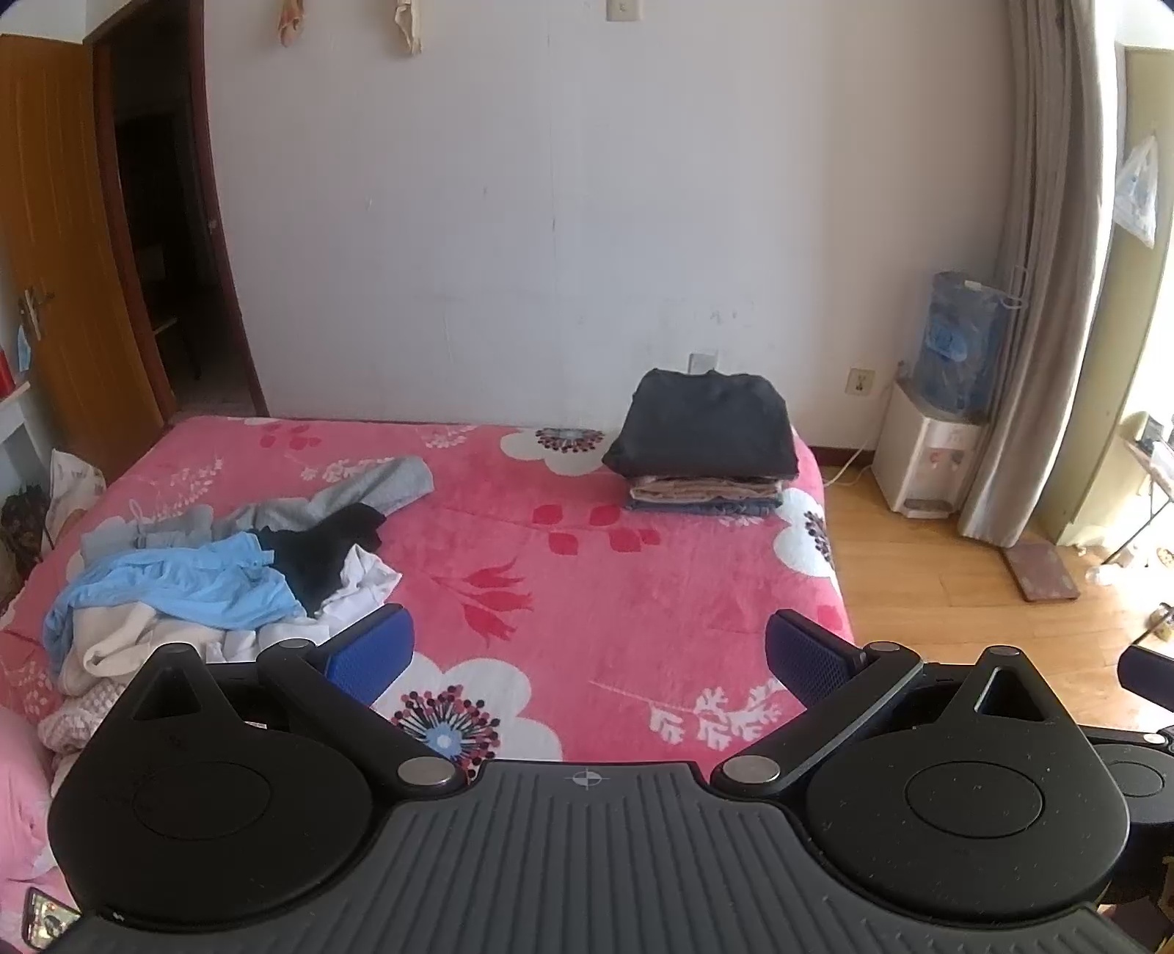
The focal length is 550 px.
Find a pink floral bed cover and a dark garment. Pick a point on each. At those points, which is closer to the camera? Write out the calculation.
Pink floral bed cover: at (580, 627), depth ≈ 63.9 cm
Dark garment: at (690, 425), depth ≈ 77.4 cm
Depths: 63.9 < 77.4
Answer: pink floral bed cover
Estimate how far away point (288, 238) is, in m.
1.497
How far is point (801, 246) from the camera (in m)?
1.309
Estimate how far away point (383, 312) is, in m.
1.626
